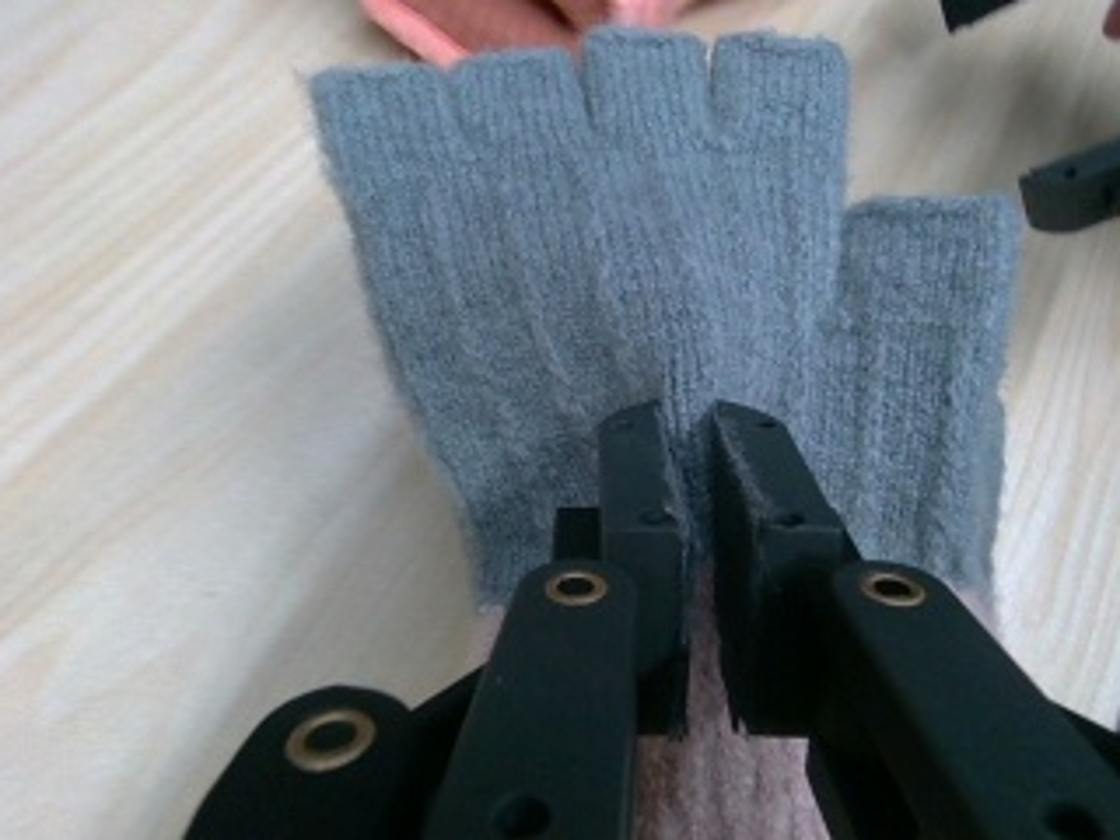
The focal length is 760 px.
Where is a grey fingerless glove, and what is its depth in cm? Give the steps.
Pixel: (649, 264)
Edge pixels: (376, 315), (1006, 315)
Span in pixels = 1006 - 376 = 630 px
Physical span: about 9.8 cm
Depth = focal length * physical span / span in pixels = 760 * 9.8 / 630 = 11.8 cm
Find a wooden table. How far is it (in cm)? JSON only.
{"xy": [89, 351], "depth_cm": 17.5}
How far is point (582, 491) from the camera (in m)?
0.122
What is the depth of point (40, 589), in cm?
15.2
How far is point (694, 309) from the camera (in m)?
0.115
